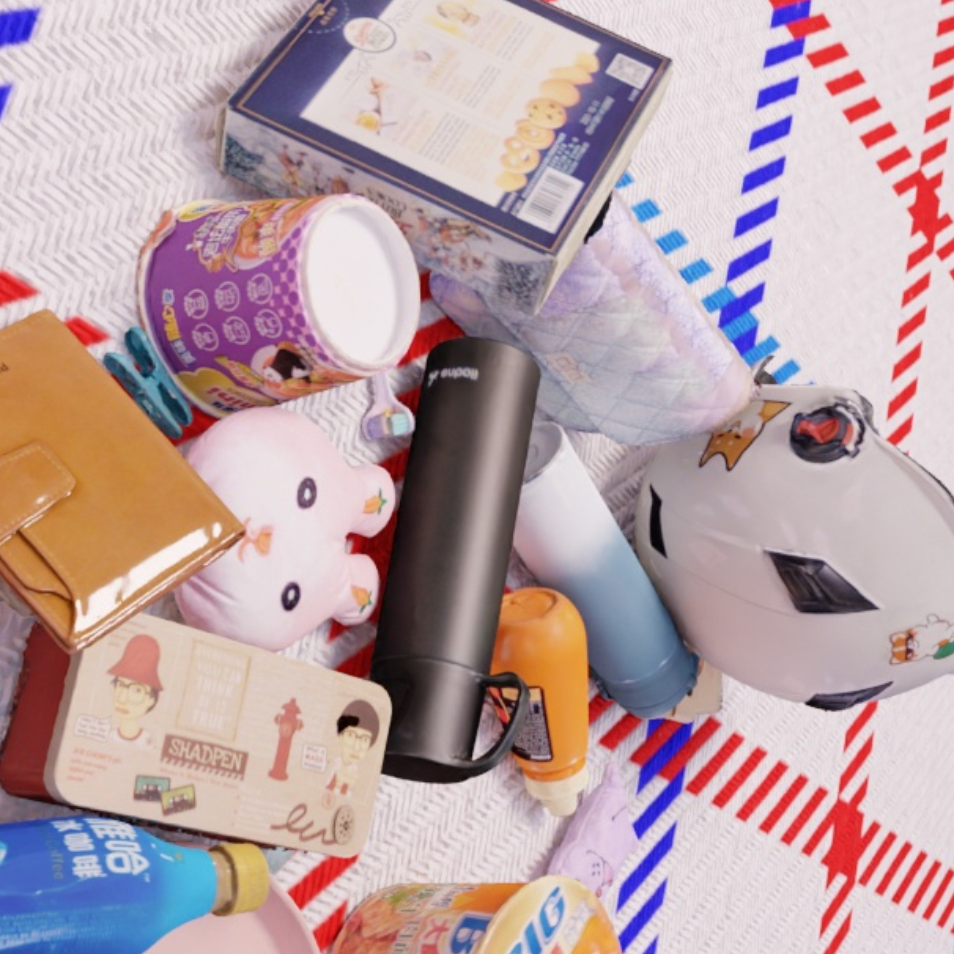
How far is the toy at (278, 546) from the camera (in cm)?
72.5
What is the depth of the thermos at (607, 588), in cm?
92.2
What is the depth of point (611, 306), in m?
0.84
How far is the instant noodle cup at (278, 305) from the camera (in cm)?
69.6
